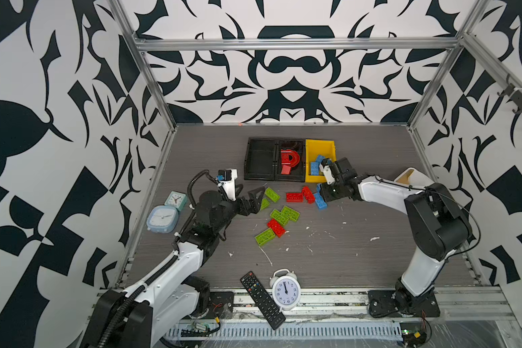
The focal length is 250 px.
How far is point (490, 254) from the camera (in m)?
0.819
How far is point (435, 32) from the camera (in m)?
0.949
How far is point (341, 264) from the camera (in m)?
0.835
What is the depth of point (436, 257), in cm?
50.0
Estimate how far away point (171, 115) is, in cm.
124.1
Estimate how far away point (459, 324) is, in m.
0.727
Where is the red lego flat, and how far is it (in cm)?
(291, 197), 97.9 cm
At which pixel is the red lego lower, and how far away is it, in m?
(279, 230), 0.888 m
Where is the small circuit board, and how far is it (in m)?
(410, 338), 0.719 m
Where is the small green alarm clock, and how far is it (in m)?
(178, 200), 0.955 m
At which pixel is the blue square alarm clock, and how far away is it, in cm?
(160, 219), 89.8 cm
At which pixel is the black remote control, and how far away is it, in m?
(258, 294), 0.759 m
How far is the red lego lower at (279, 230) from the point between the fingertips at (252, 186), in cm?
19.2
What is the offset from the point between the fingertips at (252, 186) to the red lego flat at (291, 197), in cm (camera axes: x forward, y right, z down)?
14.9, 13.3, 6.1
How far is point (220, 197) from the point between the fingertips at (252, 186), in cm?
19.1
